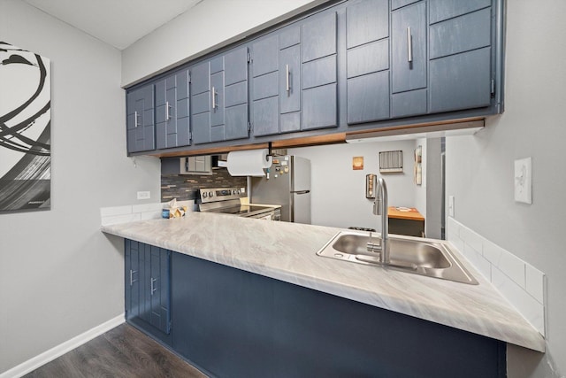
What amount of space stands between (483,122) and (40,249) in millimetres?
2902

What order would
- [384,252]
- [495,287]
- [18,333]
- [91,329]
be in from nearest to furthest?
1. [495,287]
2. [384,252]
3. [18,333]
4. [91,329]

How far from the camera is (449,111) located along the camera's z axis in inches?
34.8

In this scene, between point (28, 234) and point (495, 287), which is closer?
point (495, 287)

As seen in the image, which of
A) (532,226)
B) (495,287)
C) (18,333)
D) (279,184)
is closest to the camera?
(532,226)

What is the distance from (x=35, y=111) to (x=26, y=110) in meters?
0.05

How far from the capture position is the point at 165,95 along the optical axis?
182 centimetres

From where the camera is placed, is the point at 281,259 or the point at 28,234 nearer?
the point at 281,259

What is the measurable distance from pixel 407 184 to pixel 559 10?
3.37m

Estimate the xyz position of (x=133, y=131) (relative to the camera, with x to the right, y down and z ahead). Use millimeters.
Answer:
(-1463, -561, 2078)

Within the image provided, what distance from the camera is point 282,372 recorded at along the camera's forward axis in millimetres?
1126

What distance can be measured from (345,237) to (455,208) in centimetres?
66

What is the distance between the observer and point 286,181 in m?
3.48

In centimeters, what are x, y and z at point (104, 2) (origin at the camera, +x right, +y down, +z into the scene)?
(-125, -130, 149)

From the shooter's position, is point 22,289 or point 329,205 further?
point 329,205

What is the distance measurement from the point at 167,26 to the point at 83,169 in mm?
1399

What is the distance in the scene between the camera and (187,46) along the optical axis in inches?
63.1

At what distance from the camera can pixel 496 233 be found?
796 mm

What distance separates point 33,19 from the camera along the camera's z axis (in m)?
1.56

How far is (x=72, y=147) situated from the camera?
5.80 ft

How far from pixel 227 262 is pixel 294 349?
553 mm

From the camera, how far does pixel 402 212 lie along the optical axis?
2.86 m

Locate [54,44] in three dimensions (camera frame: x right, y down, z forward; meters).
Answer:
(-1.80, -1.13, 1.67)
